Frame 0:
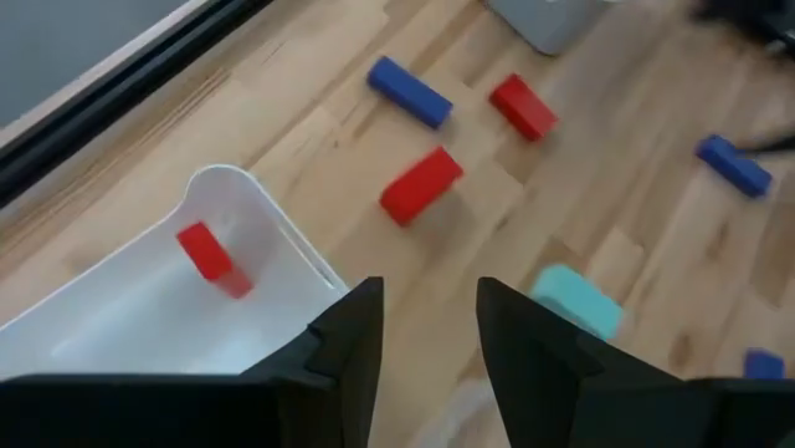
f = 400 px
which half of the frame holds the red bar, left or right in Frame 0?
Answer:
left
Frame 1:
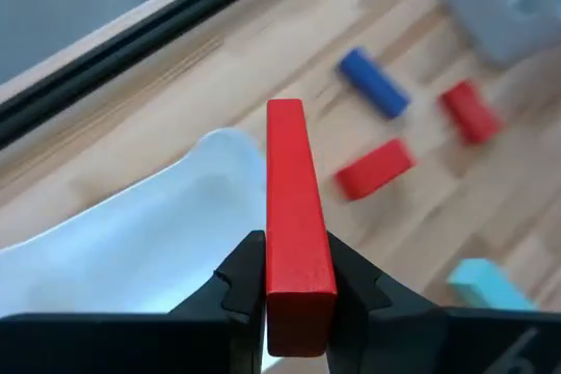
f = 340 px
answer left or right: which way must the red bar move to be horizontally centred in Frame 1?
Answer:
left
